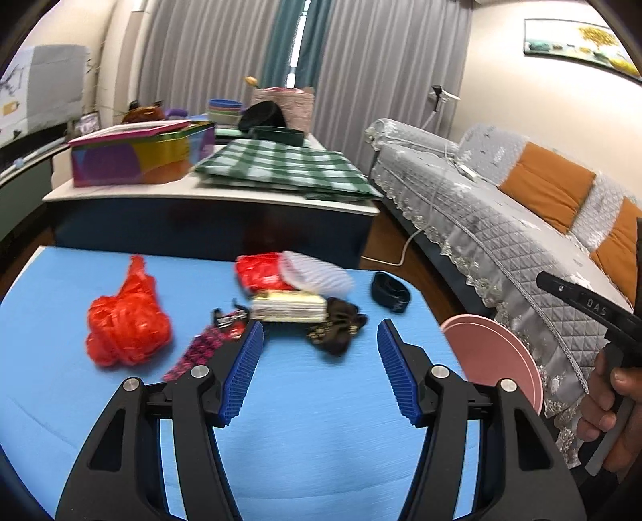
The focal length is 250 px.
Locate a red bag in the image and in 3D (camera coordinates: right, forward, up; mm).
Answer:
(126, 321), at (-163, 155, -50)

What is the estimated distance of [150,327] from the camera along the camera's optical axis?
0.17m

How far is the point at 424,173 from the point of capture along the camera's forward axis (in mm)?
1033

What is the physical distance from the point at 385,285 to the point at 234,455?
0.27 meters

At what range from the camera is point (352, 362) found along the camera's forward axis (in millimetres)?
247

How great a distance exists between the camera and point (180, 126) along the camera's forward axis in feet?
1.03

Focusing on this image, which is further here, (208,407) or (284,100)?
(284,100)

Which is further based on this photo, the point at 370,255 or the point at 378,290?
the point at 370,255

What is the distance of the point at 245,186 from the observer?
316mm

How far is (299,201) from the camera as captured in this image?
1.019 ft

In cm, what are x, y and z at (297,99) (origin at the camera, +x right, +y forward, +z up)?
(-8.0, 69.0, 53.6)

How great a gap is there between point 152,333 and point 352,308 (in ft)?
0.68

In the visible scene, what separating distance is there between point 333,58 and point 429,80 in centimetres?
90.5

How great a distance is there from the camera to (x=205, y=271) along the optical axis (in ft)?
1.02

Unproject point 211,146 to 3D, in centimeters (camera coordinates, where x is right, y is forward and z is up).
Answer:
(-22.8, 43.8, 23.9)

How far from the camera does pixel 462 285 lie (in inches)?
30.73

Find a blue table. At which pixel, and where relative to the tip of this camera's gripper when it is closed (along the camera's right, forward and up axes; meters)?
(301, 401), offset (-0.018, 0.069, -0.093)

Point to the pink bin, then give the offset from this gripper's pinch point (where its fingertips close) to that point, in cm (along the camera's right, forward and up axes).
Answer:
(498,361), offset (35.9, 24.5, -16.7)

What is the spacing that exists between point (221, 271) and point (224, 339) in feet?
0.48

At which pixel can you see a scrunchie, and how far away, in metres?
(339, 325), 0.240 metres

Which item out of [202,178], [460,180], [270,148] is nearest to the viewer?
[202,178]
